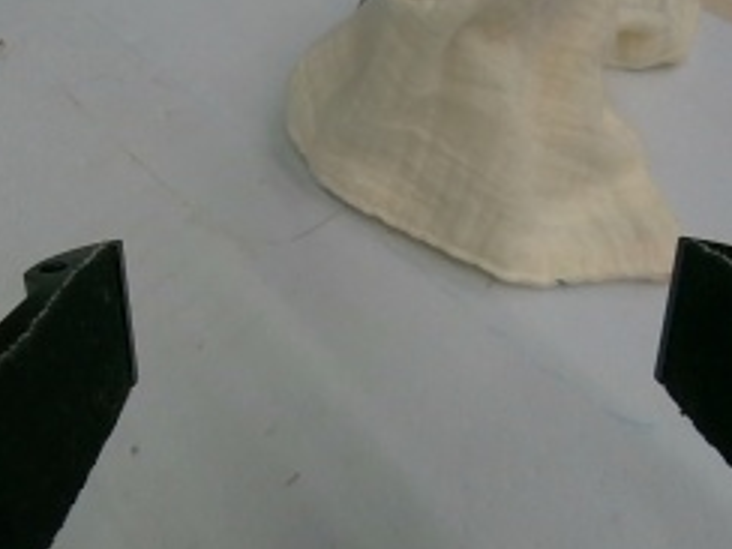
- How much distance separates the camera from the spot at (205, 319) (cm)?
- 20.0 cm
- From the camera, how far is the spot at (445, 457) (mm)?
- 182 mm
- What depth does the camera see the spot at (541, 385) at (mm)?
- 196 mm
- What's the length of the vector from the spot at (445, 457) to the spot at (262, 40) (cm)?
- 18.9 cm
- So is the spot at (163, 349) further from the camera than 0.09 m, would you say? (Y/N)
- Y
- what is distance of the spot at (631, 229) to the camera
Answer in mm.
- 230 mm
